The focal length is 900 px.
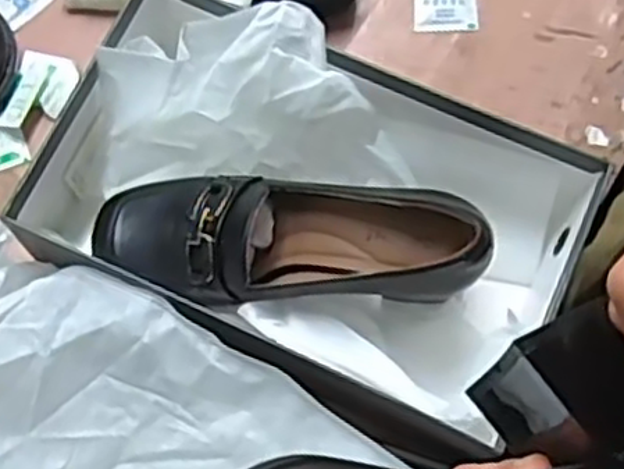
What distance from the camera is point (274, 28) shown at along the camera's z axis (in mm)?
496

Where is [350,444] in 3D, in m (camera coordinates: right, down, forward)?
(0.020, 0.109, 0.472)

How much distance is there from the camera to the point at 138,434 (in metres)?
0.490

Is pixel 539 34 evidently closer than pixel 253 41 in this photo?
No

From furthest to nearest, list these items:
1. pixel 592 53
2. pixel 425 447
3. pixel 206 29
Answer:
1. pixel 592 53
2. pixel 206 29
3. pixel 425 447

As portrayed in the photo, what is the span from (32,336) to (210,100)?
171mm

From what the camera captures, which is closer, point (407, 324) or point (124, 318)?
point (124, 318)

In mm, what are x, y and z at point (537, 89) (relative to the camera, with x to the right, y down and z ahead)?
(152, -98, 628)

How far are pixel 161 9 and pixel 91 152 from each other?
10.1 cm

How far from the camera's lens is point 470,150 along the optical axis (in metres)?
0.561

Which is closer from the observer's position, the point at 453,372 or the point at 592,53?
the point at 453,372

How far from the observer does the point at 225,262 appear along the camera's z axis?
1.701 ft

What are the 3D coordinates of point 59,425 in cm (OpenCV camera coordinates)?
(-14.0, 10.5, 48.7)

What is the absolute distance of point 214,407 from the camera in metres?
0.486

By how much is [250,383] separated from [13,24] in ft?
1.034

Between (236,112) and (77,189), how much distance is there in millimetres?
121

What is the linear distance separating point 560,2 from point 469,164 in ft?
0.553

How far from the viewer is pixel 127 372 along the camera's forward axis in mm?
487

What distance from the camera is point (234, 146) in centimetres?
55.7

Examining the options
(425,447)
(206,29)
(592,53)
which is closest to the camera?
(425,447)

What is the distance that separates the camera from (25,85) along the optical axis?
1.946 feet

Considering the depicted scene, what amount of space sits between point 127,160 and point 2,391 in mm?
168

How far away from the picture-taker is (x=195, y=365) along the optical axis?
481 millimetres
